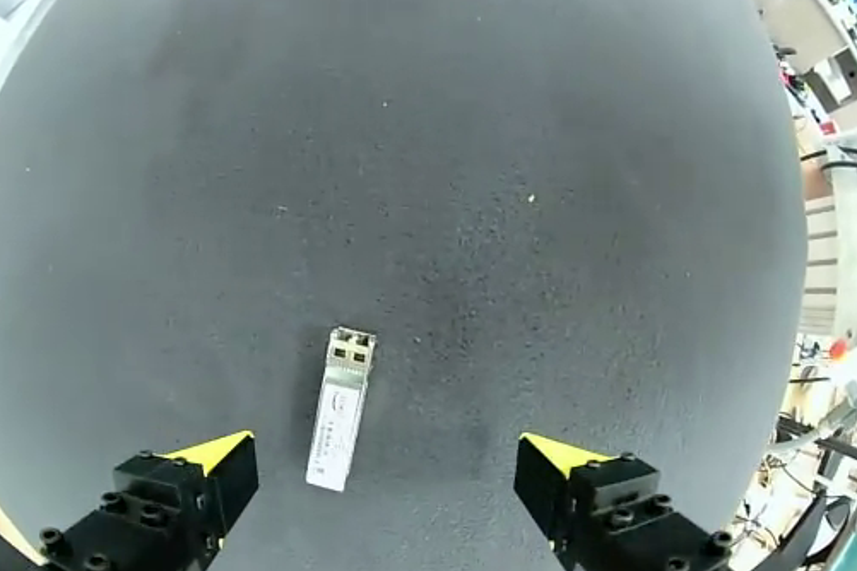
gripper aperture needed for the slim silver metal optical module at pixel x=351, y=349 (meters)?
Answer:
0.014 m
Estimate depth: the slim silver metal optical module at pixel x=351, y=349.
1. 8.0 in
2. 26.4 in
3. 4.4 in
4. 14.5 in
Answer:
3. 4.4 in
